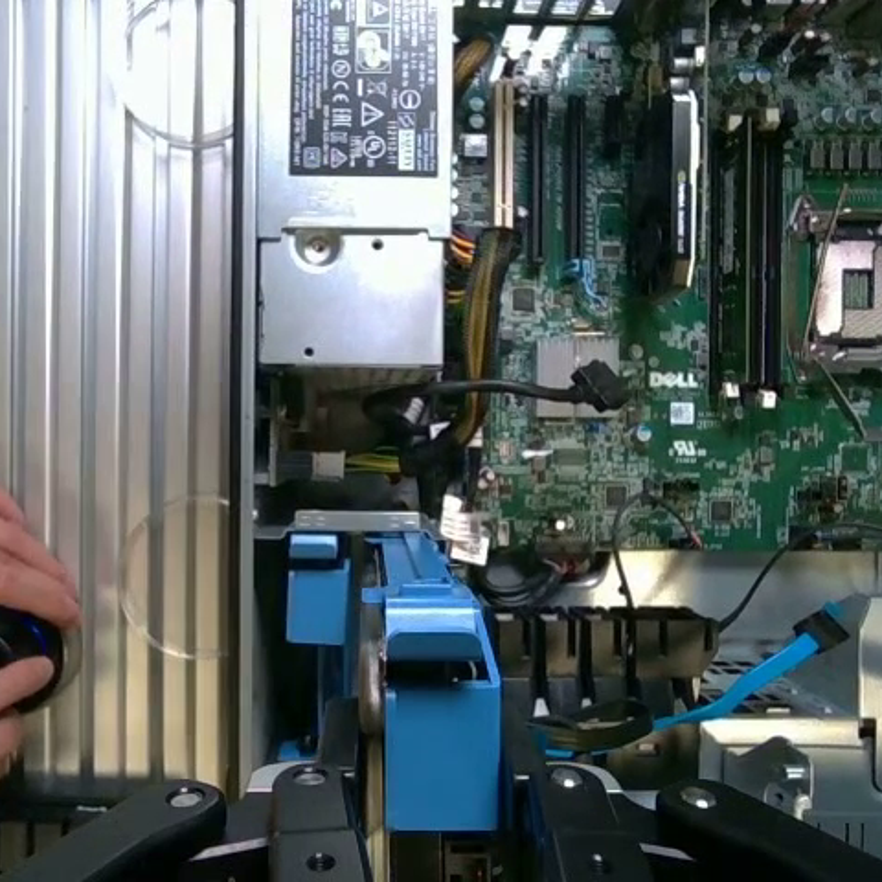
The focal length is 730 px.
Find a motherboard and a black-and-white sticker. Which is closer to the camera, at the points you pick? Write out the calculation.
Motherboard: pixel (723, 175), depth ≈ 38.6 cm
Black-and-white sticker: pixel (362, 54), depth ≈ 24.4 cm
Compare the depths: 24.4 < 38.6
Answer: black-and-white sticker
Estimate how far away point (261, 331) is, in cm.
24.7
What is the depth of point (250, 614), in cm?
24.3
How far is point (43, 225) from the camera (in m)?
0.418
